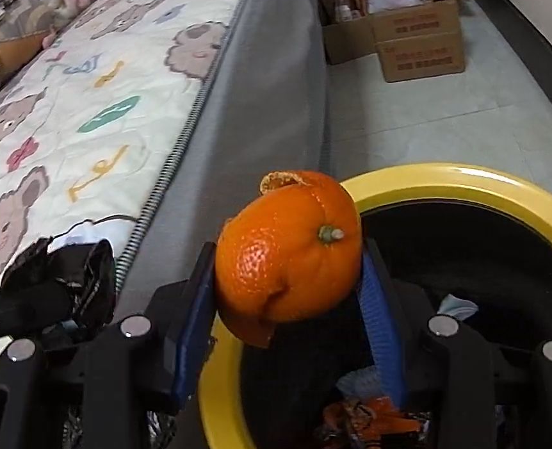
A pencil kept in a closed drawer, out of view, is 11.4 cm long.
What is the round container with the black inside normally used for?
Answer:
Holding rubbish
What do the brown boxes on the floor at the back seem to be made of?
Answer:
They seem to be made of cardboard.
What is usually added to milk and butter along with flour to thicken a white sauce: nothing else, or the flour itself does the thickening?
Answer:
The flour does it
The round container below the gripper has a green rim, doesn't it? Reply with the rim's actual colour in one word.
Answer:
Yellow
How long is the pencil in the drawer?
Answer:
The pencil is 11.4 cm long.
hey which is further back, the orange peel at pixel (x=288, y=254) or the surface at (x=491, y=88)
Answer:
the surface at (x=491, y=88)
